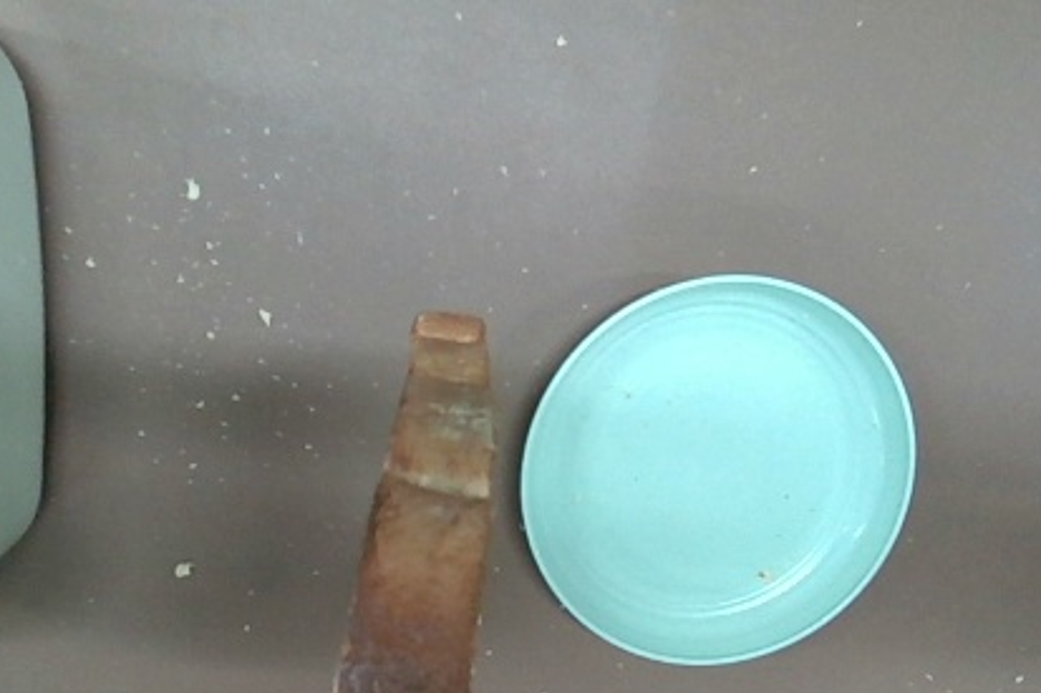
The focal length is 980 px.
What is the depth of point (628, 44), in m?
0.45
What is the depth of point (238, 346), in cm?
46.6
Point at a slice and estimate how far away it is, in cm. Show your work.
Position in the image: (419, 570)
Endpoints: (358, 571), (483, 589)
Size in the image = sqrt((483 - 358)^2 + (589 - 571)^2) = 126 px
True size ≈ 1.8 cm
Distance from the camera = focal length * true size / size in the image = 980 * 1.8 / 126 = 14.0 cm
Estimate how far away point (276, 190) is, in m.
0.45
